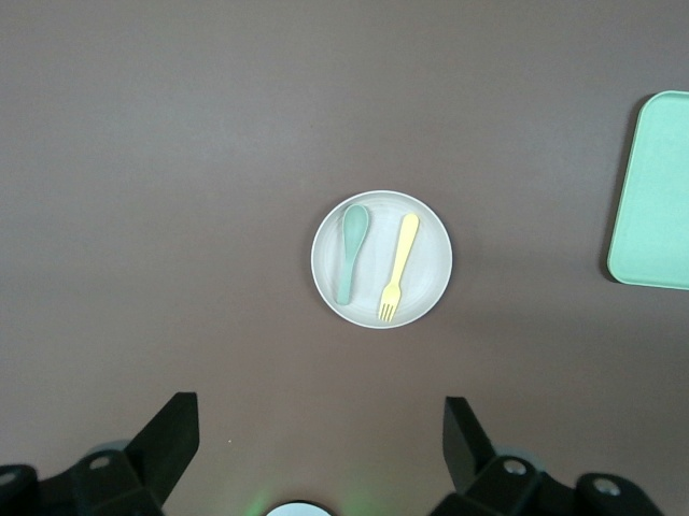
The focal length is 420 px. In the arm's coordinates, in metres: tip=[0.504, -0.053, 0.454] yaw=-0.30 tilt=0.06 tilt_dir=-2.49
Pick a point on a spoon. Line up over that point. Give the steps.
Spoon: pixel (355, 225)
Going straight down, the gripper lands at: (352, 262)
Gap right in the picture ≈ 0.005 m
Gap up in the picture ≈ 0.054 m
Picture right, in the arm's axes = (cos(yaw), sin(yaw)) = (cos(-0.30), sin(-0.30)) = (0.955, -0.296)
Picture up, in the arm's axes = (-sin(yaw), cos(yaw)) = (0.296, 0.955)
Move = gap right * picture right + gap up * picture up = 0.005 * (0.955, -0.296) + 0.054 * (0.296, 0.955) = (0.021, 0.050) m
New position = tip + move = (0.504, -0.053) + (0.021, 0.050) = (0.525, -0.003) m
Distance to move = sqrt(0.021^2 + 0.050^2) = 0.054 m
Lined up before moving (within 0.02 m)? 0.054 >= 0.02, so no
